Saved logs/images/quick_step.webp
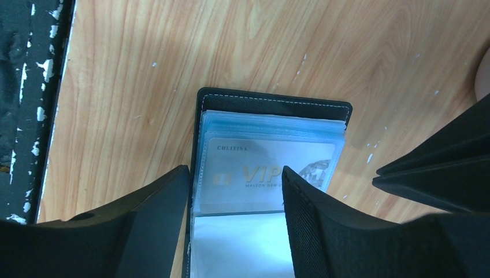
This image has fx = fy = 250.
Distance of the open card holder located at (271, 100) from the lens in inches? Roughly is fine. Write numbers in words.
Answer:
six inches
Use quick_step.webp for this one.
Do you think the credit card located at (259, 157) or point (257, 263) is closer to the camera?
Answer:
the credit card located at (259, 157)
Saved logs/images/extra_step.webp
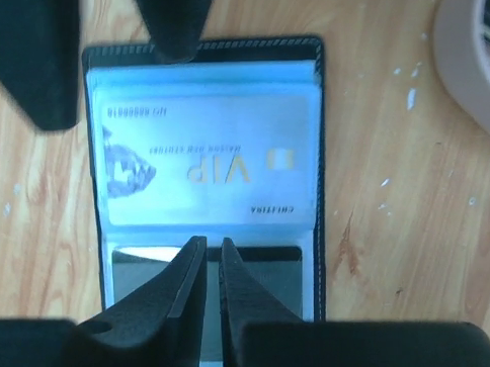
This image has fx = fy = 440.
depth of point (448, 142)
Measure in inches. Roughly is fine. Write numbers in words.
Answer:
eight inches
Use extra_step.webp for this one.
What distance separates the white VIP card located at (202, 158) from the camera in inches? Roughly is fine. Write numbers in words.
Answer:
seven inches
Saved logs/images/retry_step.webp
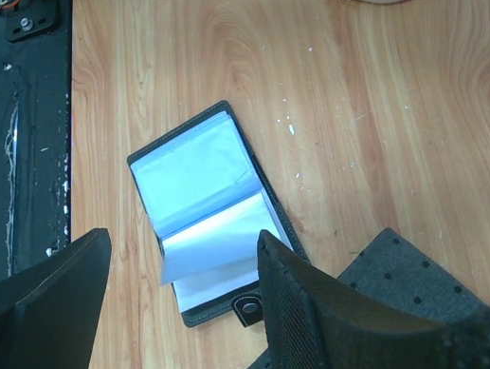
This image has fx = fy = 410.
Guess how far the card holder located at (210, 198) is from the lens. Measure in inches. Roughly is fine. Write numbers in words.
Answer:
thirteen inches
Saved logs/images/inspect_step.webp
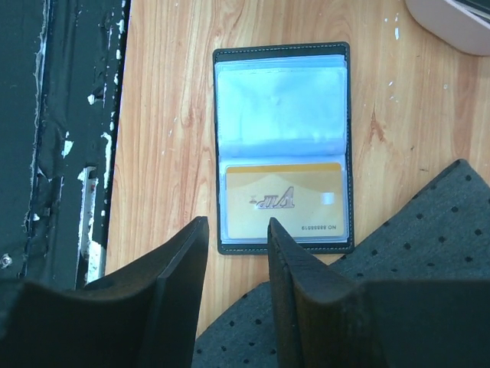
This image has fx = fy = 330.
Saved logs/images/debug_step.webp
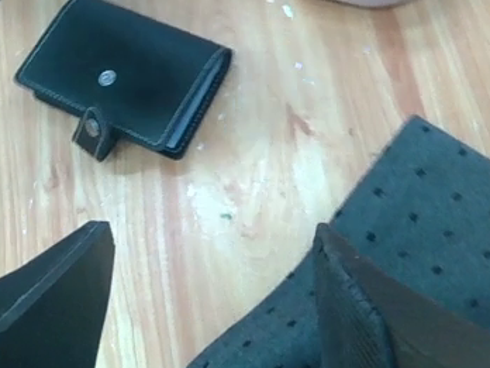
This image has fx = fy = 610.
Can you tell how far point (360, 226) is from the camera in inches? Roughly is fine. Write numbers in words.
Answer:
twelve inches
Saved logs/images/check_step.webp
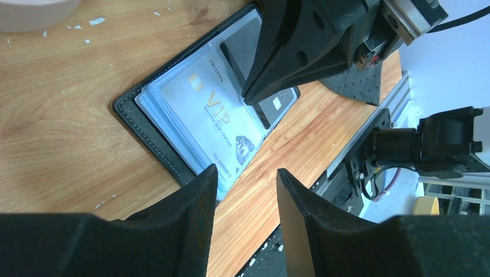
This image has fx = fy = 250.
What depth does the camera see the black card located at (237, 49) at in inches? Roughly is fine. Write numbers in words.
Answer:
eight inches
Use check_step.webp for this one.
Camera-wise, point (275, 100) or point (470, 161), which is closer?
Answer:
point (275, 100)
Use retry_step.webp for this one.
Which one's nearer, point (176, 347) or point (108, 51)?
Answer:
point (176, 347)
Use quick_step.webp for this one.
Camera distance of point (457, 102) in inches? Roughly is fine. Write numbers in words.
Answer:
eight inches
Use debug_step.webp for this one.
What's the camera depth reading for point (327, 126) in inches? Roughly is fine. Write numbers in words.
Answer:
thirteen inches
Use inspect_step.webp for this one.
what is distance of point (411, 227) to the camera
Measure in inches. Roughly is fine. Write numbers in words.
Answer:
nine inches
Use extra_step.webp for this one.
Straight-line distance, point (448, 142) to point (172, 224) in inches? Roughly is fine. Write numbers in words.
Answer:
five inches
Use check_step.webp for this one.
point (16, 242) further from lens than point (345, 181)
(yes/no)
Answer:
no
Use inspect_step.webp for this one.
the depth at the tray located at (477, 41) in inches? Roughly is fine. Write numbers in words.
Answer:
nine inches
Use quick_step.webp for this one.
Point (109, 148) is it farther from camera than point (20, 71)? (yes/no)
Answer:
yes
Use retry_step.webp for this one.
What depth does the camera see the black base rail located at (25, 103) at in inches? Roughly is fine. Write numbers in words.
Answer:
sixteen inches
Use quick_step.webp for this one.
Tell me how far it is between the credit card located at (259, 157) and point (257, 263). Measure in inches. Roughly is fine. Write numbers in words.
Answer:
four inches
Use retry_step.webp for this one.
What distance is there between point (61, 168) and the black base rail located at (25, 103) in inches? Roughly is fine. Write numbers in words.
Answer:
four inches
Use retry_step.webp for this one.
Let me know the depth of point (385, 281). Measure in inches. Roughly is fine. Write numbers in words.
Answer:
eleven inches
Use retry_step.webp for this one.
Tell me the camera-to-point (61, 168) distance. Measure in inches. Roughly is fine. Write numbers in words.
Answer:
fifteen inches
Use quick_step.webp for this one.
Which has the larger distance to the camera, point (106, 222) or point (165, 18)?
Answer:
point (165, 18)
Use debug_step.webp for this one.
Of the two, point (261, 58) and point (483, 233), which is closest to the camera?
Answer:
point (483, 233)
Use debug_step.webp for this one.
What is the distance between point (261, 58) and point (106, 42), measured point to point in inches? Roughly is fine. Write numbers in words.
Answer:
four inches
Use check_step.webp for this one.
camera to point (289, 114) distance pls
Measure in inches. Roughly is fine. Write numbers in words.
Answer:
ten inches
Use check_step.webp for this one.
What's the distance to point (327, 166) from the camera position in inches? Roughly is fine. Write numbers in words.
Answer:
thirteen inches
